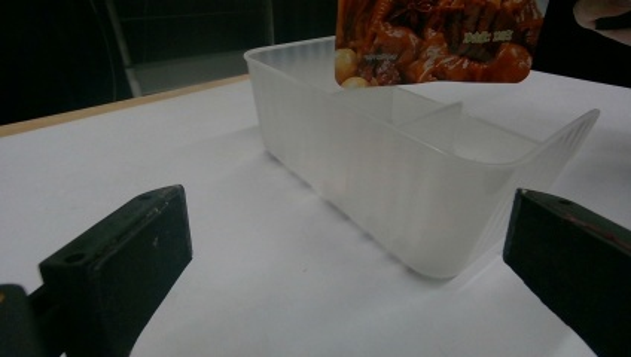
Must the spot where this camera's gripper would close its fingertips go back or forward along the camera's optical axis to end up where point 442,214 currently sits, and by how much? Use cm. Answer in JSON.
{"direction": "forward", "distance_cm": 5.1}

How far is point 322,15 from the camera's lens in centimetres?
182.6

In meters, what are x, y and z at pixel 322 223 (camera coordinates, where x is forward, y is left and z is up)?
(0.242, -0.005, -0.034)

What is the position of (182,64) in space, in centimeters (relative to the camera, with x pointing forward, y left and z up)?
(163.5, 67.9, 58.1)

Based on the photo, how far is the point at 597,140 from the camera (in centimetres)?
35.8

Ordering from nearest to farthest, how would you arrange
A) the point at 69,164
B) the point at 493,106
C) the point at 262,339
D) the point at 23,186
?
the point at 262,339
the point at 23,186
the point at 69,164
the point at 493,106

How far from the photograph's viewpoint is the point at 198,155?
32.0 centimetres

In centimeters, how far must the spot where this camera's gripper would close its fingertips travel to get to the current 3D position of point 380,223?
10.4

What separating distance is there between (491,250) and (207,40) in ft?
5.797

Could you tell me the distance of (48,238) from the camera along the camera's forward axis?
226 mm

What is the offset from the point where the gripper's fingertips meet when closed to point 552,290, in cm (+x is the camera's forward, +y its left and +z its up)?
(-4.6, -4.0, -1.6)

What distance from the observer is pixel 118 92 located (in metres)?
1.597

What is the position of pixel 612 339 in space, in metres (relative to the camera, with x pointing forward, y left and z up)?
(0.057, -0.052, -0.028)

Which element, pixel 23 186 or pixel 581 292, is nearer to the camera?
pixel 581 292

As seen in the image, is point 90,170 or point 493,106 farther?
point 493,106

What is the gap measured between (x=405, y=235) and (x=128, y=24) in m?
1.672

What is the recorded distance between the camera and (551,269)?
2.65 inches

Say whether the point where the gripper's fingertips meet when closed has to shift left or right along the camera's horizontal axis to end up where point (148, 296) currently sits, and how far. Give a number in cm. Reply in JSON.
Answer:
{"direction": "left", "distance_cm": 4.7}

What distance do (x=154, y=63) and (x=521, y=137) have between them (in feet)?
5.548

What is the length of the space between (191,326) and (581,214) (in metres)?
0.180

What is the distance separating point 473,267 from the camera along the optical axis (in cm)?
21.0

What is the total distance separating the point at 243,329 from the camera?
0.174 meters

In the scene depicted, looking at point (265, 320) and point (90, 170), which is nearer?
point (265, 320)

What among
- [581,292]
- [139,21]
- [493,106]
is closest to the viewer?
[581,292]

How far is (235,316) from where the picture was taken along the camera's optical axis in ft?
0.593

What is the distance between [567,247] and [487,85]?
512 mm

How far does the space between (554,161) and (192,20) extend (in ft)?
5.741
